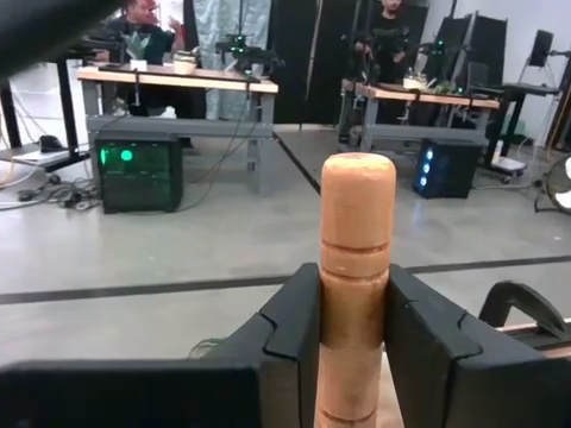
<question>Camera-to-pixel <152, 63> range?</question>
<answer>2.69 m</answer>
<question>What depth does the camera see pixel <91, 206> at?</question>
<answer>2.61 m</answer>
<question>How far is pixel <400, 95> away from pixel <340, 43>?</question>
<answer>1.92 m</answer>
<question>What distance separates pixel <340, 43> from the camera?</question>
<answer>4.61 m</answer>
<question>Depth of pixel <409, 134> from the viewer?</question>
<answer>3.29 m</answer>
